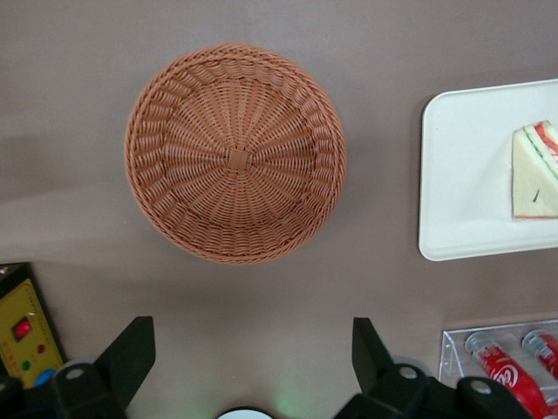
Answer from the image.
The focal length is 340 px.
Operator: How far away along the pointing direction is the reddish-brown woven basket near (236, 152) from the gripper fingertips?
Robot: 340 millimeters more.
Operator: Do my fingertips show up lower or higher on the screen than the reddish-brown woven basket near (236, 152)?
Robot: In the image, the fingertips appear lower than the reddish-brown woven basket near (236, 152).
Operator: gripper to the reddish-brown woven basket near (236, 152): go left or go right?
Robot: Left!
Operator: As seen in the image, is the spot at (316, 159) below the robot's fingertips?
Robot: No.
